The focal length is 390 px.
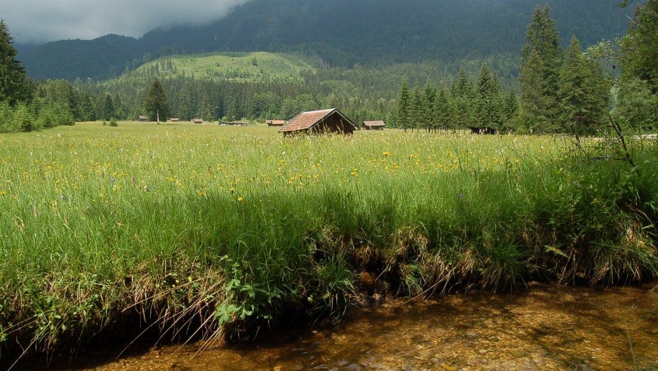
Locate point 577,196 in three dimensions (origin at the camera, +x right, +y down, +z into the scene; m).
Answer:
(3.19, 0.14, 5.02)

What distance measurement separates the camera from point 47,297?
344cm

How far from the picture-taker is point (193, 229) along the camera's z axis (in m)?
4.14

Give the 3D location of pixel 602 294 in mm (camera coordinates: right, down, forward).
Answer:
(3267, 1301, 4672)

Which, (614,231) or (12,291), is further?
(614,231)

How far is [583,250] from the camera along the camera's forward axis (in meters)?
5.04

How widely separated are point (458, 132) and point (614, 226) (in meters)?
8.92

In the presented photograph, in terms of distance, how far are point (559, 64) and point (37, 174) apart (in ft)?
224

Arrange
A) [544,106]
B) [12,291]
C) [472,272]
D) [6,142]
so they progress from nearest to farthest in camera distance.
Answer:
[12,291], [472,272], [6,142], [544,106]

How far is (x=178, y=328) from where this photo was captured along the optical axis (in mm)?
3906

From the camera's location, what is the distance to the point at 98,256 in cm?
375

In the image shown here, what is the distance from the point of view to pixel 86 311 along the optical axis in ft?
11.5

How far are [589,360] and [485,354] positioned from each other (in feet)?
2.76

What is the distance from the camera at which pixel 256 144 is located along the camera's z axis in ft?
43.9

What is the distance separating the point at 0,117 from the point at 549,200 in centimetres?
5262

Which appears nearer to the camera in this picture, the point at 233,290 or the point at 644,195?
the point at 233,290

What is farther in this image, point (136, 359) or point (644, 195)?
point (644, 195)

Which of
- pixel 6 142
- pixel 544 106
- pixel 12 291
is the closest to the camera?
pixel 12 291

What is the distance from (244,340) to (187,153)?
818cm

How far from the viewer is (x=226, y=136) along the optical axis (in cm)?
1919

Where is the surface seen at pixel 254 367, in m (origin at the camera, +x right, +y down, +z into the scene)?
(-0.66, 1.62, 3.47)

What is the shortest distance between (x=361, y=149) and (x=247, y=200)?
5.63 metres

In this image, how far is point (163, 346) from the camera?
3811mm
